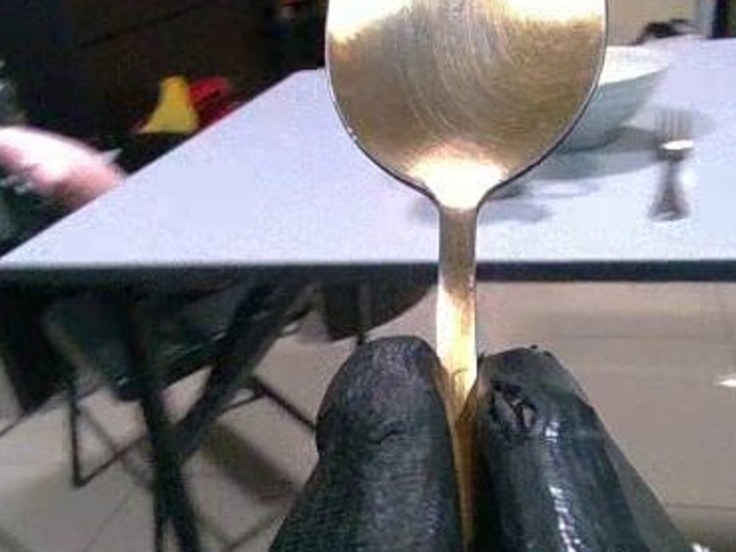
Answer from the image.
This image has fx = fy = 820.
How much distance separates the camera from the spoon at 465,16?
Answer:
11.8 cm
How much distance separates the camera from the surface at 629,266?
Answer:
47.9 cm
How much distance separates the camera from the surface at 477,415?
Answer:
8.0 cm
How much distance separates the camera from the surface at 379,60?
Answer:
12.0 cm
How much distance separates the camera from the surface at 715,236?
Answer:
49.7 cm
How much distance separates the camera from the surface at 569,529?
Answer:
6.1 cm
